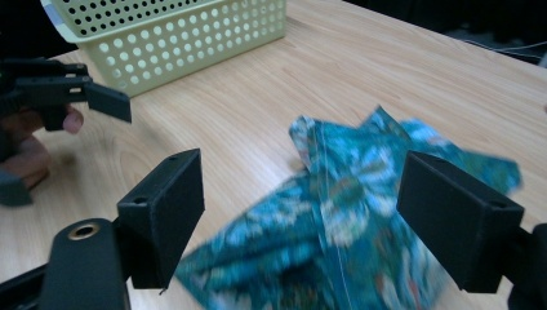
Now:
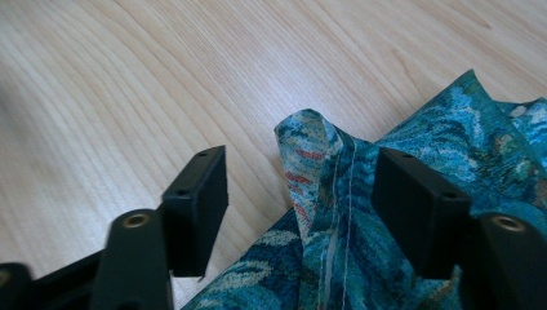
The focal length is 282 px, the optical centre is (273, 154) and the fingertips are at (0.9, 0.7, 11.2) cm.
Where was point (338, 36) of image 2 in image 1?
[323, 104]
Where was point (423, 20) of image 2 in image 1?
[366, 96]
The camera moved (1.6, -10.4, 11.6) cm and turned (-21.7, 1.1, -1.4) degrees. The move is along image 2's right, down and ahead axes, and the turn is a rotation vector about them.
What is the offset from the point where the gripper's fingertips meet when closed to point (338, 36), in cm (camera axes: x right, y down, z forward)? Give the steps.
Same point in image 1: (323, 104)
Lens distortion: small
Without the rotation = (323, 104) rotated by (21.7, -1.1, 1.4) degrees = (328, -19)
Parallax in y = -19 − 36 = -55 px
Pixels from centre = -19 − 154 = -173 px
Depth = (focal length × move down − pixels from centre × move ahead) ÷ parallax = (282 × (-10.4) − (-173) × 11.6) ÷ (-55) = (-2932.8 − (-2006.8)) ÷ (-55) = -926 ÷ (-55) = 16.8 cm
Right of the camera = (x − centre x) × depth ÷ focal length = (338 − 273) × 16.8 ÷ 282 = 3.9 cm
Down from the camera = (y − centre y) × depth ÷ focal length = (36 − 154) × 16.8 ÷ 282 = -7.0 cm
Offset = (right, down, depth) − fingertips = (3.9, -7.0, 16.8) − (0.9, 0.7, 11.2) = (3.0, -7.7, 5.6) cm
Between the fingers? no
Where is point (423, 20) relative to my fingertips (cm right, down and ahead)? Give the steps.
Same point in image 1: (366, 96)
Lens distortion: small
Without the rotation = (366, 96) rotated by (21.7, -1.1, 1.4) degrees = (378, -28)
Parallax in y = -28 − 20 = -48 px
Pixels from centre = -28 − 154 = -182 px
Depth = (focal length × move down − pixels from centre × move ahead) ÷ parallax = (282 × (-10.4) − (-182) × 11.6) ÷ (-48) = (-2932.8 − (-2111.2)) ÷ (-48) = -821.6 ÷ (-48) = 17.1 cm
Right of the camera ≈ 9.3 cm
Down from the camera ≈ -8.3 cm
Offset = (right, down, depth) − fingertips = (9.3, -8.3, 17.1) − (0.9, 0.7, 11.2) = (8.4, -9.0, 5.9) cm
Between the fingers? no
